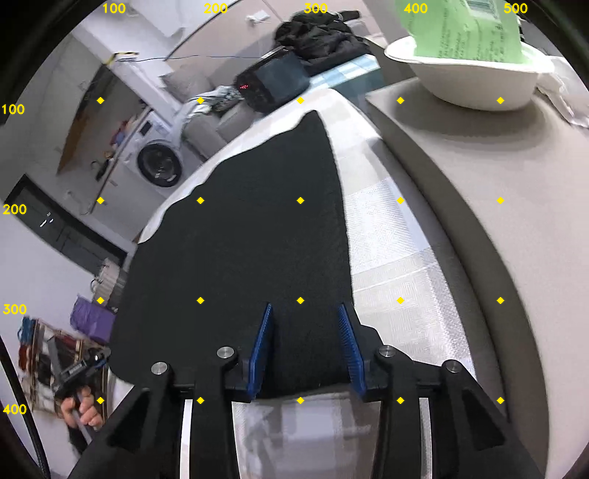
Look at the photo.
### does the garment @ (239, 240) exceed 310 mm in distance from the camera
no

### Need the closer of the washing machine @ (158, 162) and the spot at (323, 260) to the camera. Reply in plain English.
Closer: the spot at (323, 260)

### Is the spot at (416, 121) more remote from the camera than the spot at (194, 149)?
no

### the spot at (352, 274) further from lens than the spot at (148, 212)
no

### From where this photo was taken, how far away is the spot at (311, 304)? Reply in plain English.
Somewhere near 165 mm.

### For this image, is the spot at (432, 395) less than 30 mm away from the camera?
no

